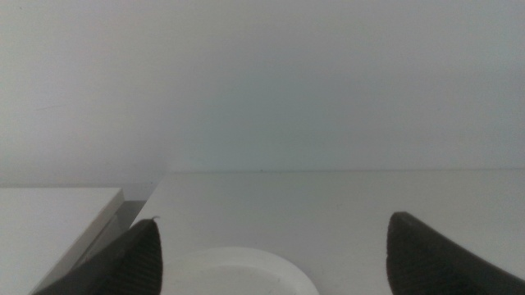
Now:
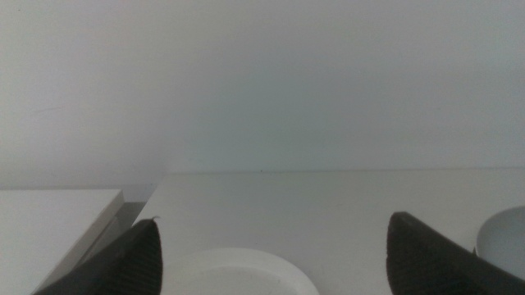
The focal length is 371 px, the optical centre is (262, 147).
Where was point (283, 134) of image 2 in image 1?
[284, 134]
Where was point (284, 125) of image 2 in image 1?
[285, 125]
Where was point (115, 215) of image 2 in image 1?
[115, 214]
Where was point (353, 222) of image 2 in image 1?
[354, 222]
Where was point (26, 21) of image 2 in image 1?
[27, 19]
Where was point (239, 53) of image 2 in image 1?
[240, 52]
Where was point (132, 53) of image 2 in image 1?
[133, 51]
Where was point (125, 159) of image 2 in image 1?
[126, 157]
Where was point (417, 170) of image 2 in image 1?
[418, 171]
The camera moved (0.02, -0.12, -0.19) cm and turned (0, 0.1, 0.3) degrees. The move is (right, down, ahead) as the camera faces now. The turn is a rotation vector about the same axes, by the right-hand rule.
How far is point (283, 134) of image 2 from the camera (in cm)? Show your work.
Same point in image 1: (284, 134)
Lens distortion: small
Without the rotation = (284, 134) rotated by (0, -0.1, -0.3) degrees = (283, 134)
Parallax in x = 283 - 283 = 0 px, too small to triangulate
Depth: about 63.9 cm
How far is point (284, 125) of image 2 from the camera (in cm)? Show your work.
Same point in image 1: (285, 125)
Lens distortion: small
Without the rotation = (285, 125) rotated by (0, -0.1, -0.3) degrees = (284, 125)
Parallax in x = 284 - 284 = 0 px, too small to triangulate
Depth: about 63.3 cm
